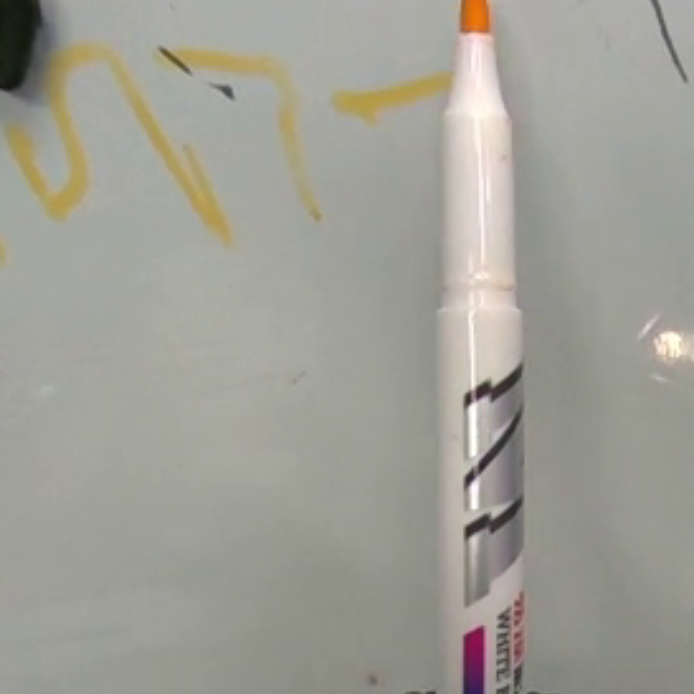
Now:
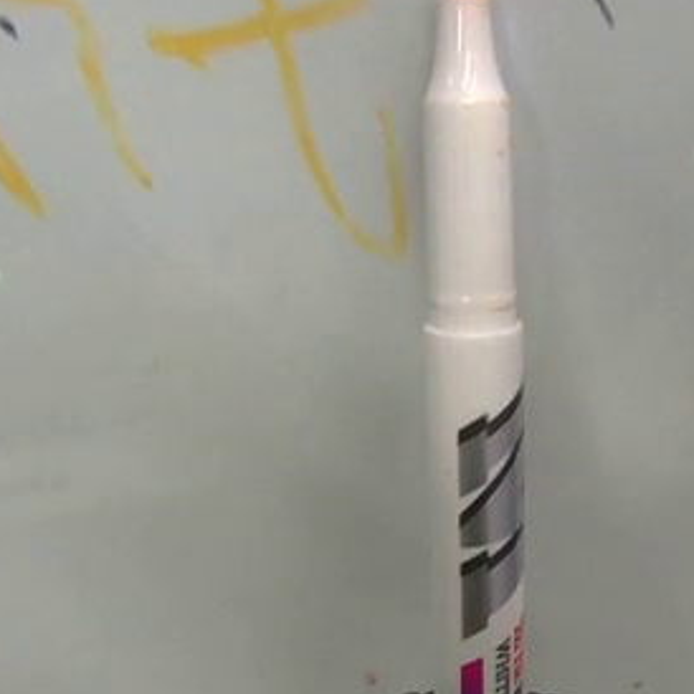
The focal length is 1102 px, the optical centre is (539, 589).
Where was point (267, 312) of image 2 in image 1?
[400, 326]
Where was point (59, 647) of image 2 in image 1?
[179, 660]
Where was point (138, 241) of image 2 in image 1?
[303, 266]
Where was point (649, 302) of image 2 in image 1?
out of view
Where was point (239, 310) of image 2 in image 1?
[378, 325]
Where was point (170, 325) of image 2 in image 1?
[320, 339]
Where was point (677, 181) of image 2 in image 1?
out of view
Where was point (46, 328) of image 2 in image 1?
[218, 344]
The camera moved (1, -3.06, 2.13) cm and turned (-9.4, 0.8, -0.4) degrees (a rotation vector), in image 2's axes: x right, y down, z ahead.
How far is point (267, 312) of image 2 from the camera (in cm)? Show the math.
Match in image 1: (400, 326)
Lens distortion: small
Without the rotation = (400, 326) rotated by (9.4, -0.8, 0.4) degrees = (379, 123)
Shift in y = 123 - 312 = -189 px
Pixels from centre = 123 - 589 = -466 px
Depth = (focal length * move down - pixels from centre * move ahead) / shift = (1102 * (-3.06) - (-466) * 2.13) / (-189) = (-3372.12 - (-992.58)) / (-189) = -2379.54 / (-189) = 12.6 cm
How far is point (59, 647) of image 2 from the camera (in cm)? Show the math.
Match in image 1: (179, 660)
Lens distortion: small
Without the rotation = (179, 660) rotated by (9.4, -0.8, 0.4) degrees = (161, 476)
Shift in y = 476 - 647 = -171 px
Pixels from centre = 476 - 589 = -113 px
Depth = (focal length * move down - pixels from centre * move ahead) / shift = (1102 * (-3.06) - (-113) * 2.13) / (-171) = (-3372.12 - (-240.69)) / (-171) = -3131.43 / (-171) = 18.3 cm
